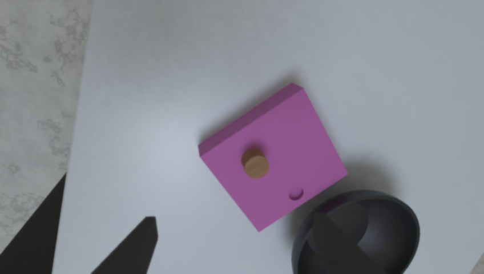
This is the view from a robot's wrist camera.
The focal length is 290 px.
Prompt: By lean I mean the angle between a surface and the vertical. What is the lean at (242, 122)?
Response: 0 deg

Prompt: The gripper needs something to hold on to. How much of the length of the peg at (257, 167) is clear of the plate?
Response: 0.02 m

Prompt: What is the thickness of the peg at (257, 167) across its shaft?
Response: 0.02 m

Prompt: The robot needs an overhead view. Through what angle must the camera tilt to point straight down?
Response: 23 deg

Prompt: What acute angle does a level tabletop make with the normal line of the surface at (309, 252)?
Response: 54 deg

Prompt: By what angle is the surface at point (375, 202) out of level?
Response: 43 deg

